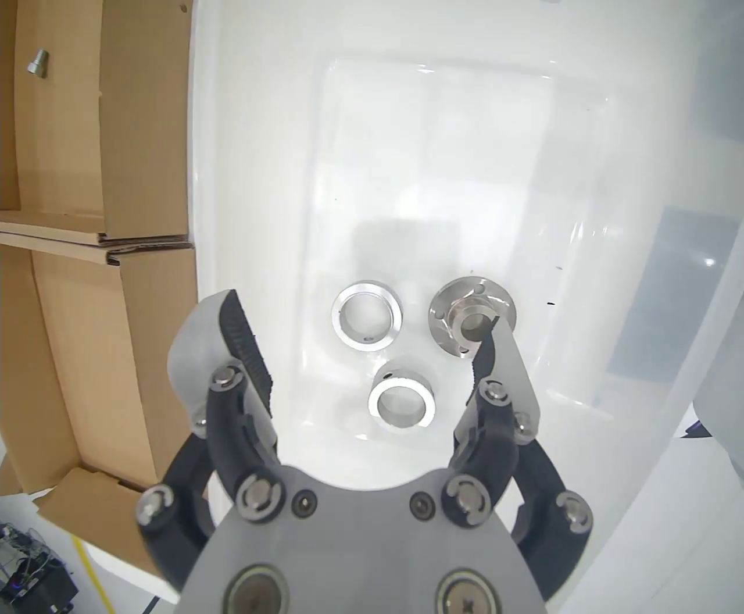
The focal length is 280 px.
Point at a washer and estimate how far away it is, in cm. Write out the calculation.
Position in the image: (373, 339)
Endpoints: (331, 316), (402, 316)
Size in the image = 402 - 331 = 71 px
Actual size ~ 5.0 cm
Distance = focal length * actual size / size in the image = 280 * 5.0 / 71 = 19.7 cm
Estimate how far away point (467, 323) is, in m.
0.173
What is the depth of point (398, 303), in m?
0.190
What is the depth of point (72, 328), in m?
0.266
